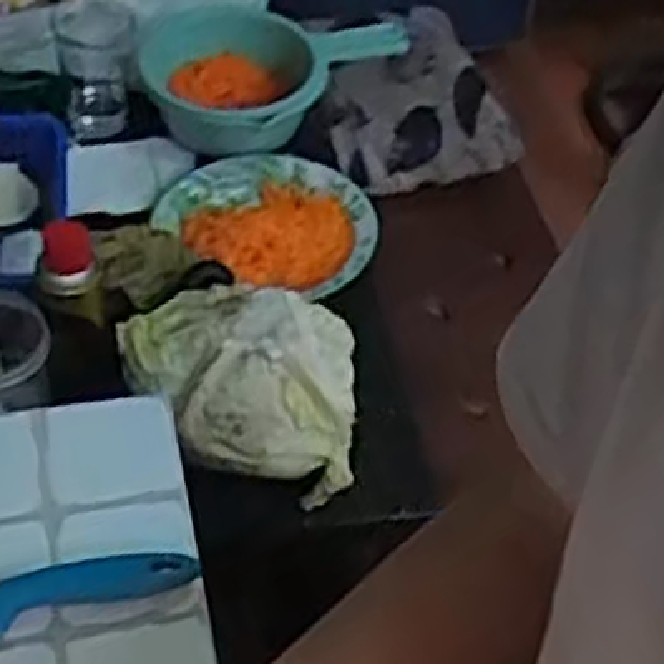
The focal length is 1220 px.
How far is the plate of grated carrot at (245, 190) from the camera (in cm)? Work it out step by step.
Edges: (177, 180), (367, 265)
Actual size ≈ 19.7 cm
Size in the image = sqrt((367 - 177)^2 + (265 - 180)^2) = 208 px
Distance = focal length * actual size / size in the image = 1220 * 19.7 / 208 = 115.5 cm
